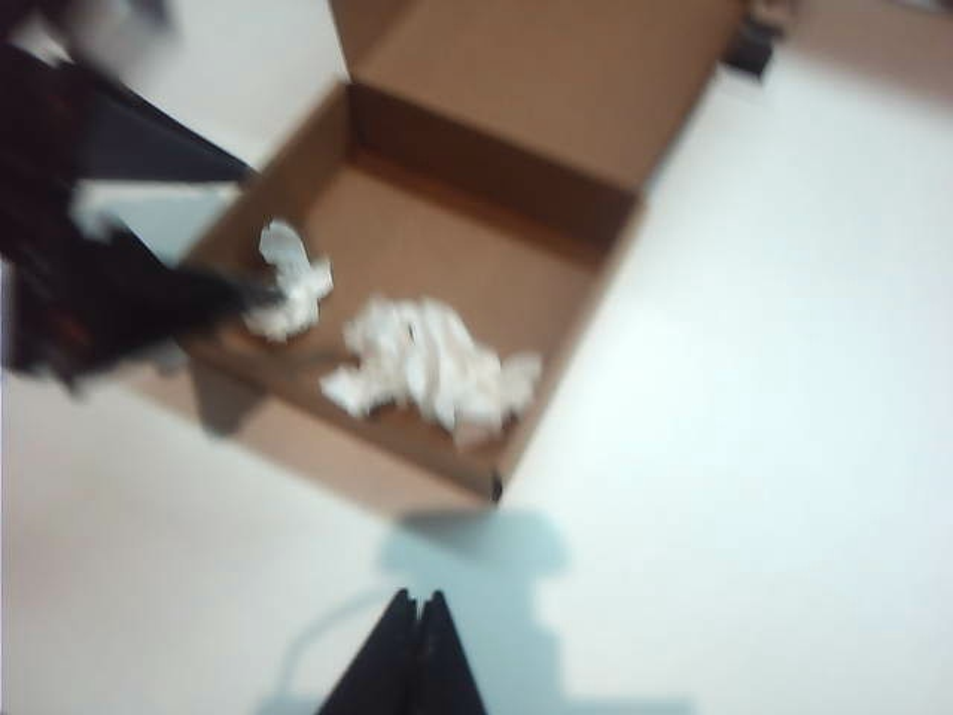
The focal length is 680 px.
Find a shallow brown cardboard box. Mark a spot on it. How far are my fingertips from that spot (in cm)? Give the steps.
Where the fingertips would meet: at (421, 619), depth ~ 9.6 cm
Shallow brown cardboard box: at (492, 142), depth ~ 39.9 cm
Forward = object depth - fingertip depth = 39.9 - 9.6 = 30.3 cm
Right of the fingertips ~ 1.3 cm
Down from the fingertips ~ -16.3 cm
Total distance = sqrt(forward**2 + right**2 + down**2) = sqrt(30.3**2 + 1.3**2 + (-16.3)**2) = 34.4 cm
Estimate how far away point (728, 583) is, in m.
0.342
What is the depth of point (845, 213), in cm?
43.9
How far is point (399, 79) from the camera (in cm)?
41.2
